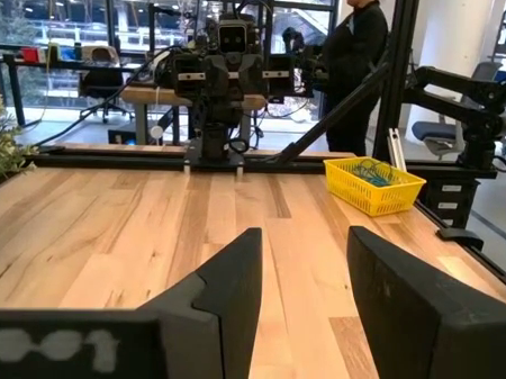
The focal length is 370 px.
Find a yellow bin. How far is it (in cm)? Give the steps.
Pixel: (389, 199)
Edge pixels: (325, 166), (412, 204)
Apparent span = sqrt((412 - 325)^2 + (204 - 166)^2) = 95 px
Actual span ≈ 16.3 cm
Distance from the camera = focal length * actual span / apparent span = 370 * 16.3 / 95 = 63.5 cm
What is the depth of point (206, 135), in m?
0.738
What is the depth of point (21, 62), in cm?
349.0
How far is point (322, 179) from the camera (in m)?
0.758
